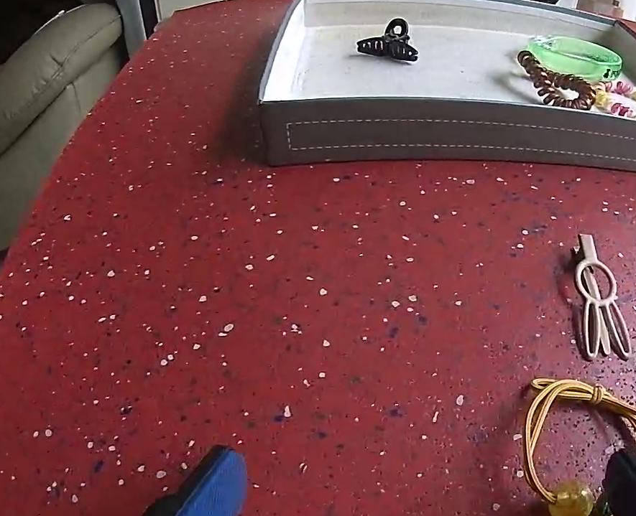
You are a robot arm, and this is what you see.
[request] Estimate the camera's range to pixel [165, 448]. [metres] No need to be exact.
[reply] 0.13 metres
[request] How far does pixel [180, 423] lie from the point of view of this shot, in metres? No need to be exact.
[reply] 0.14 metres
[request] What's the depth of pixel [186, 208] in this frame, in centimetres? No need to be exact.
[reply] 21 centimetres
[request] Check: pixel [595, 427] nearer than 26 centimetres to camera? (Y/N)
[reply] Y
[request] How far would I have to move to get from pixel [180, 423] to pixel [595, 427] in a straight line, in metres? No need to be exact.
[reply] 0.14 metres
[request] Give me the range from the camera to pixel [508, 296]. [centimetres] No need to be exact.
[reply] 16 centimetres
